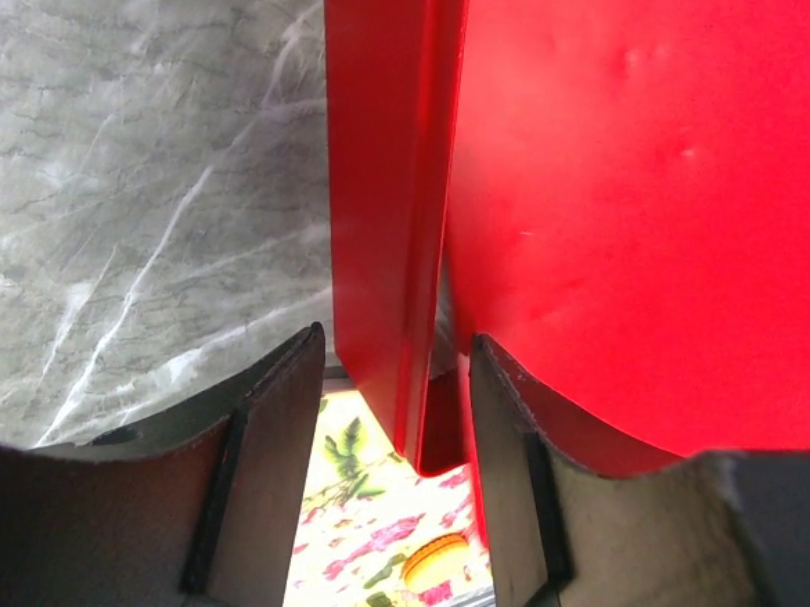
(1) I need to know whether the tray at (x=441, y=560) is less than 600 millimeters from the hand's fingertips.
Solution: yes
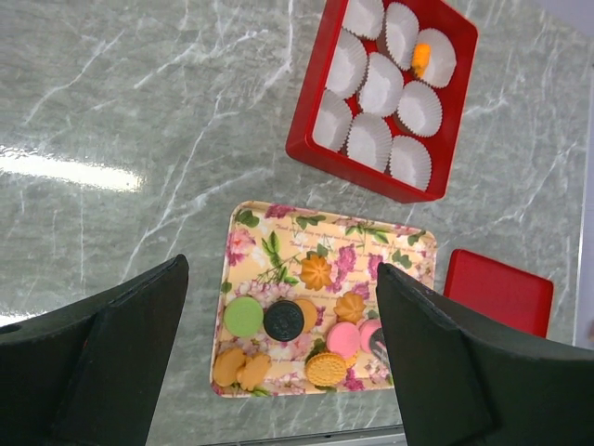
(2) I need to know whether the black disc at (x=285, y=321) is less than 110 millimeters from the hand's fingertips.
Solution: no
